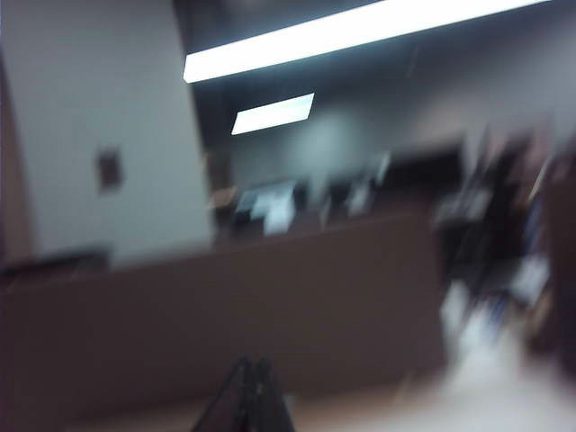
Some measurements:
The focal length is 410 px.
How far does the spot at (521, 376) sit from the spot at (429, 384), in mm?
111 mm
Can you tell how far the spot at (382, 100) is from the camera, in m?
3.14 m
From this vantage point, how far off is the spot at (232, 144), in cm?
343 cm
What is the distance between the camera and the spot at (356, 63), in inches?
125 in
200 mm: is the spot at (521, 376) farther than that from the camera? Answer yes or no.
Yes
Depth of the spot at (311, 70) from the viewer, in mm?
3289 mm
